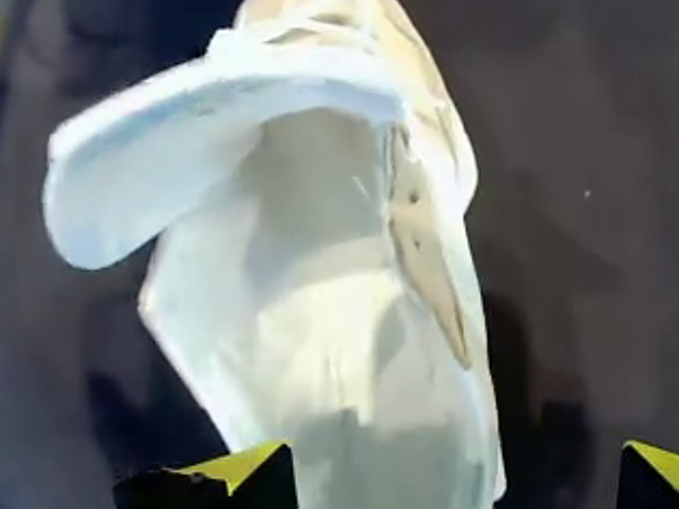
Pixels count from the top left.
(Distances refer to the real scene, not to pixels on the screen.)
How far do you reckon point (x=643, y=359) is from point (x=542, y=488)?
They're about 8.4 centimeters apart.
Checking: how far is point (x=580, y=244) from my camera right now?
Maybe 19.7 centimeters.
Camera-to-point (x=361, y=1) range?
Its depth is about 15.9 centimeters.
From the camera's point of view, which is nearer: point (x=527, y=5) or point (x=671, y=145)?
Should be point (x=671, y=145).
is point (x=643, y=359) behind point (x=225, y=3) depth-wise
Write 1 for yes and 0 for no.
0
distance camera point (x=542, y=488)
The depth is 18.7 centimeters.
